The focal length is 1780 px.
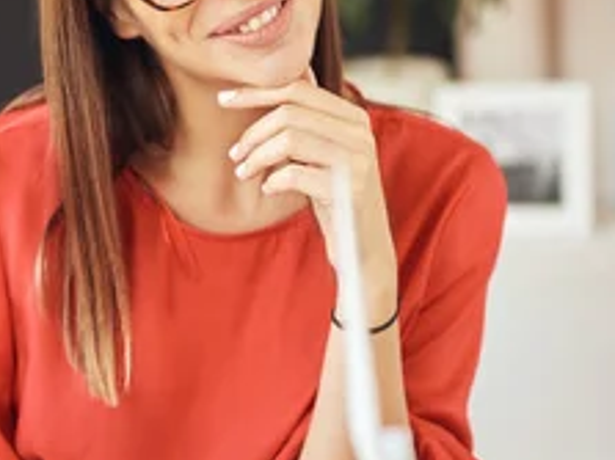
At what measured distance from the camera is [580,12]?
3.56 metres

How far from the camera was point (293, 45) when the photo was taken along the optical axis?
1588 millimetres

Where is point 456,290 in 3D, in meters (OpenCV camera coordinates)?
(0.14, 0.06, 1.76)

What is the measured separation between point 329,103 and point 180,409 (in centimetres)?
36

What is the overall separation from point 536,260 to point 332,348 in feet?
5.00

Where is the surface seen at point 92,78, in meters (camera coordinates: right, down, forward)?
(-0.20, -0.14, 1.67)

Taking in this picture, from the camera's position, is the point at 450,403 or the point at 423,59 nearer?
the point at 450,403

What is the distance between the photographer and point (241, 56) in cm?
157

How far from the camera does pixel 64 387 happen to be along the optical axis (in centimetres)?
164

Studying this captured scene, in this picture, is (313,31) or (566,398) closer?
(313,31)

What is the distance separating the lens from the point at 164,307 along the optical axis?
66.2 inches

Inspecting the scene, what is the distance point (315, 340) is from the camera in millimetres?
1710

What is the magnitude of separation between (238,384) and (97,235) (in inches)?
7.6

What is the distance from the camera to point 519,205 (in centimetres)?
318

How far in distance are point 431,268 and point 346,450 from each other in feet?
0.74

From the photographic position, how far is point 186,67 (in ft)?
5.41

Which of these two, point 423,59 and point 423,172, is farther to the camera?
point 423,59

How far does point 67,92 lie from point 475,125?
62.8 inches

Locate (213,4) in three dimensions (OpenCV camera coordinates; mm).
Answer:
(-82, -197, 1554)

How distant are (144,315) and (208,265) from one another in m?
0.08

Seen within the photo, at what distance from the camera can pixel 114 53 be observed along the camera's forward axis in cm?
178
